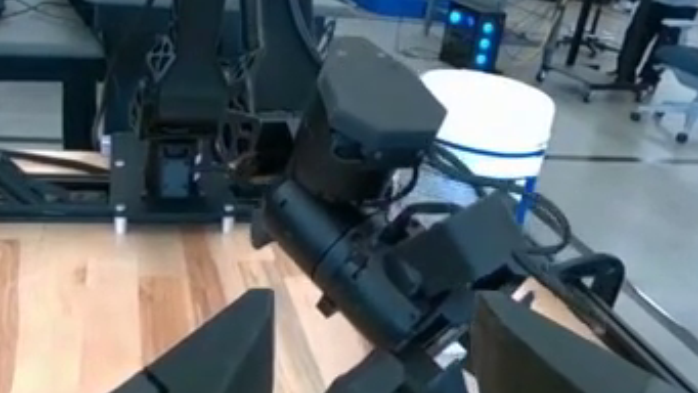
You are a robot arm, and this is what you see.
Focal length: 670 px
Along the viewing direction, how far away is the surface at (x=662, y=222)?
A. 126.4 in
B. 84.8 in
A. 126.4 in
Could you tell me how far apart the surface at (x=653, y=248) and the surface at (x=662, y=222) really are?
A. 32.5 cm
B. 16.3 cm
A. 32.5 cm
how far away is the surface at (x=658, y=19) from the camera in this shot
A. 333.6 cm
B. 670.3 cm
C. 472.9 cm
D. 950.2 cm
C. 472.9 cm
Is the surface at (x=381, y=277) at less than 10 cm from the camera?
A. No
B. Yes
A. No
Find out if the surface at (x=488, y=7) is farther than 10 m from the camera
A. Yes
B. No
B. No
